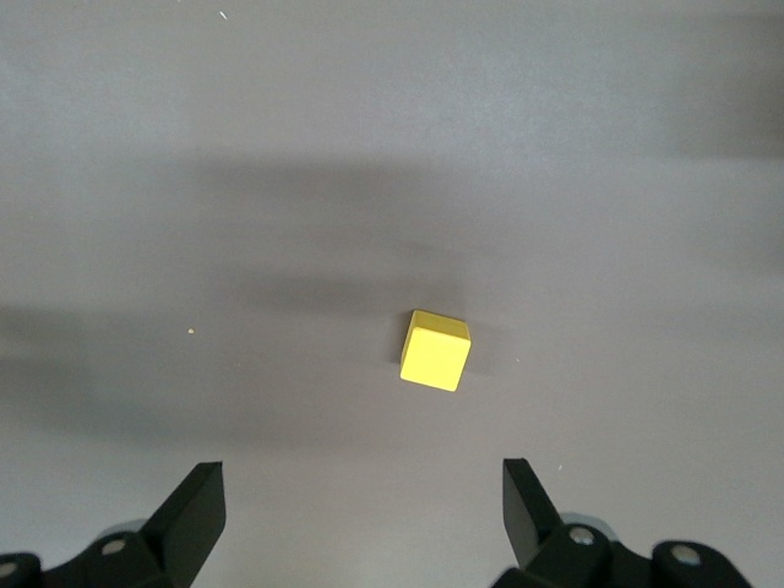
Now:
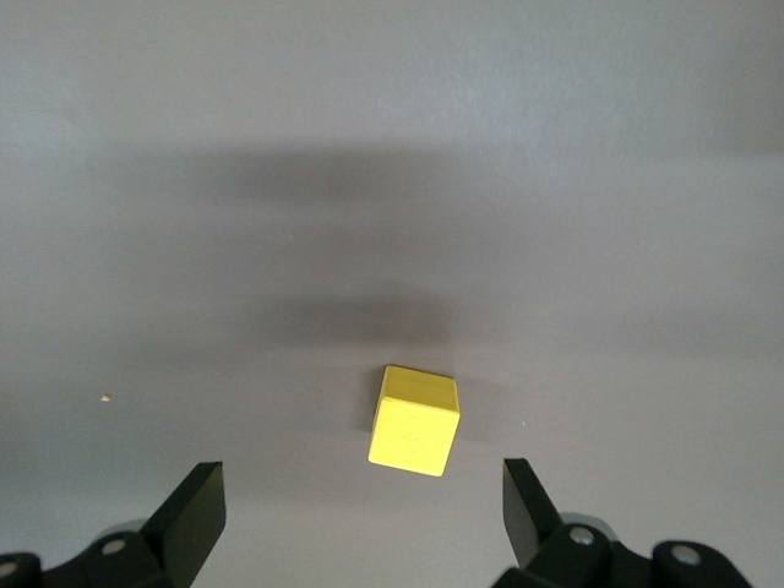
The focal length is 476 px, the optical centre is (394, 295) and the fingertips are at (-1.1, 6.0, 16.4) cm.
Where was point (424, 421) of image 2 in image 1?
[443, 346]
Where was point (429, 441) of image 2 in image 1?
[446, 363]
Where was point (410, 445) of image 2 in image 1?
[432, 365]
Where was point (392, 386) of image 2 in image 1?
[418, 321]
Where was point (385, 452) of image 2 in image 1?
[411, 371]
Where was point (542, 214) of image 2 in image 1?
[536, 197]
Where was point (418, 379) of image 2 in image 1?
[438, 319]
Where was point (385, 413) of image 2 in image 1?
[414, 339]
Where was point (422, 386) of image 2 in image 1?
[441, 323]
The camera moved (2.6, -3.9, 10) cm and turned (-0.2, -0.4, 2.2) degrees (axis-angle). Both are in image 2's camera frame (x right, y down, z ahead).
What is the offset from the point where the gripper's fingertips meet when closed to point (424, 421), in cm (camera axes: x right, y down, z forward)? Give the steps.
Same point in image 1: (443, 346)
Lens distortion: small
Corrected for the turn = (443, 346) rotated by (0.2, 0.4, -2.2) degrees = (448, 342)
Disparity in y = 342 - 421 = -79 px
Pixels from centre = 342 - 295 = 47 px
Depth = (focal length * move down - pixels from centre * move ahead) / disparity = (476 * (-3.9) - 47 * 10) / (-79) = (-1856.4 - 470) / (-79) = -2326.4 / (-79) = 29.4 cm
Right of the camera = (x - centre x) * depth / focal length = (424 - 394) * 29.4 / 476 = 1.9 cm
Down from the camera = (y - centre y) * depth / focal length = (421 - 295) * 29.4 / 476 = 7.8 cm
Offset = (right, down, depth) - fingertips = (1.9, 7.8, 29.4) - (-1.1, 6.0, 16.4) = (3.0, 1.8, 13.0) cm
Between the fingers? no
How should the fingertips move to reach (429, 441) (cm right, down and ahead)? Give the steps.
Same point in image 1: (446, 363)
Lens distortion: small
Corrected for the turn = (446, 363) rotated by (0.2, 0.4, -2.2) degrees = (452, 359)
Disparity in y = 359 - 441 = -82 px
Pixels from centre = 359 - 295 = 64 px
Depth = (focal length * move down - pixels from centre * move ahead) / disparity = (476 * (-3.9) - 64 * 10) / (-82) = (-1856.4 - 640) / (-82) = -2496.4 / (-82) = 30.4 cm
Right of the camera = (x - centre x) * depth / focal length = (429 - 394) * 30.4 / 476 = 2.2 cm
Down from the camera = (y - centre y) * depth / focal length = (441 - 295) * 30.4 / 476 = 9.3 cm
Offset = (right, down, depth) - fingertips = (2.2, 9.3, 30.4) - (-1.1, 6.0, 16.4) = (3.3, 3.3, 14.0) cm
Between the fingers? no
